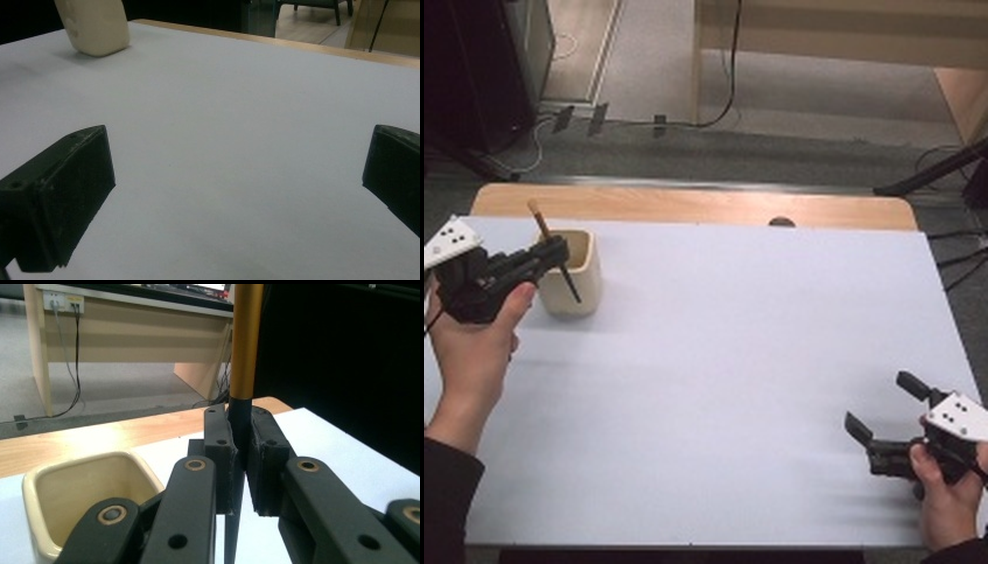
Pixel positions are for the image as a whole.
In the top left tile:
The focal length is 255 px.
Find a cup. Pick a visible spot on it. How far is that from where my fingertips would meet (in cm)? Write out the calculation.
Where the fingertips would meet: pixel (240, 154), depth ≈ 11.2 cm
Cup: pixel (93, 27), depth ≈ 38.5 cm
Forward = object depth - fingertip depth = 38.5 - 11.2 = 27.3 cm
Right of the fingertips ≈ -20.2 cm
Down from the fingertips ≈ -17.8 cm
Distance = sqrt(forward^2 + right^2 + down^2) = sqrt(27.3^2 + (-20.2)^2 + (-17.8)^2) = 38.3 cm
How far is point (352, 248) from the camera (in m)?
0.14
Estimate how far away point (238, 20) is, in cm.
153.6
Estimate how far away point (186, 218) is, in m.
0.17
